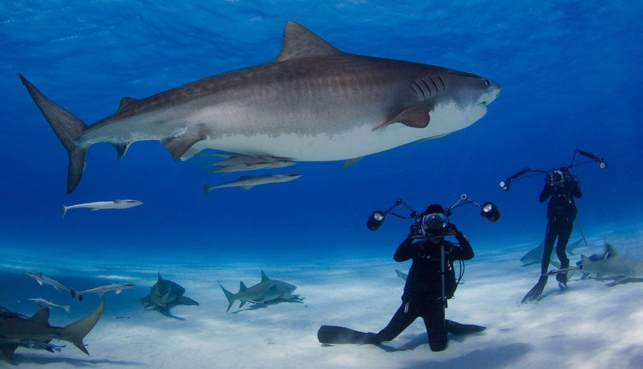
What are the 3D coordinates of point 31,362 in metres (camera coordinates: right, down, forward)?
(-3.71, 2.27, 4.71)

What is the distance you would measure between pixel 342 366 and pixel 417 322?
88.2 inches

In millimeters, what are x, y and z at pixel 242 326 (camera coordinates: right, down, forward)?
(-1442, 2598, 6762)

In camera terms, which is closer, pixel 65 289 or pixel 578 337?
pixel 578 337

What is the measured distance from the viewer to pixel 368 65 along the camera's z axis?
3.03 metres

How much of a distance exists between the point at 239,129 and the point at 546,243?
7.30 metres

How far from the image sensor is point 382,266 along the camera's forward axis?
55.7 ft

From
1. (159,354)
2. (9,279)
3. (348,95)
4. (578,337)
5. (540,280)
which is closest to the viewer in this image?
(348,95)

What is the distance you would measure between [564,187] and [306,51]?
6608mm

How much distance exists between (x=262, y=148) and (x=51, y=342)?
5.68 metres

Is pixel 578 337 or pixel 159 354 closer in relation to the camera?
pixel 578 337

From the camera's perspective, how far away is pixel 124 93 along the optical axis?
27.5 m

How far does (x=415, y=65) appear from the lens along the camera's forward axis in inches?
122

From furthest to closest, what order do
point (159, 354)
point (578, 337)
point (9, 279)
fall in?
point (9, 279) > point (159, 354) > point (578, 337)

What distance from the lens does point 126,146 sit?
10.4 feet

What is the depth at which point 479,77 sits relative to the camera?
304 cm

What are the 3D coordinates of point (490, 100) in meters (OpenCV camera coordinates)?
(1.41, -0.71, 3.10)

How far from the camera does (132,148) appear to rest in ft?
191

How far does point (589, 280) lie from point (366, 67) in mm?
7186

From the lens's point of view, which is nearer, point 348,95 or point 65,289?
point 348,95

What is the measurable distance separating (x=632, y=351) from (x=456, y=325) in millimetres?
1966

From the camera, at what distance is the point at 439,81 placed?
297 centimetres

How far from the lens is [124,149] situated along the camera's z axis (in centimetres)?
319
